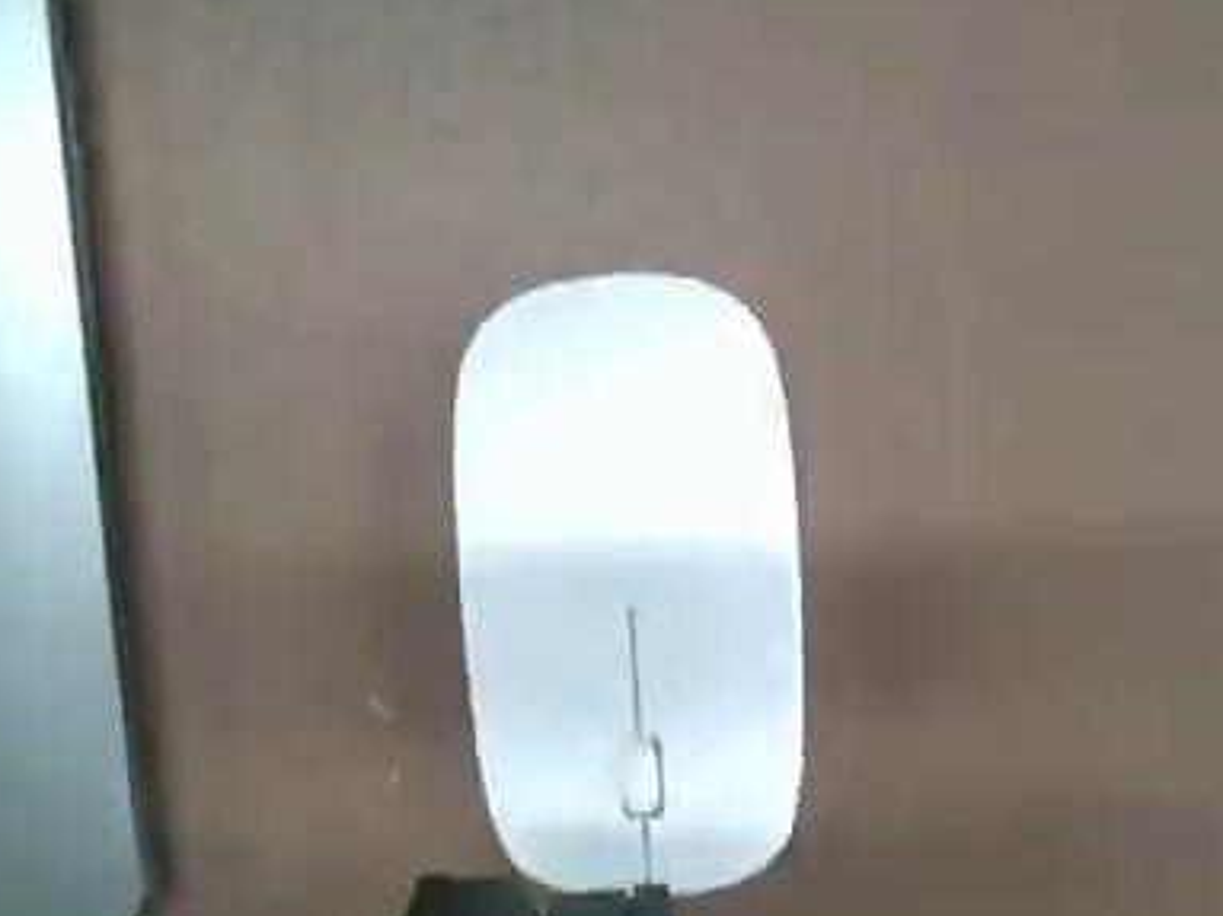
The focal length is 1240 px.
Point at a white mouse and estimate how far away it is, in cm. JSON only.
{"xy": [624, 426], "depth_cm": 21.2}
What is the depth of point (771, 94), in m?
0.22
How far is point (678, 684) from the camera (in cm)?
21.6
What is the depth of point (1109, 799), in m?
0.23
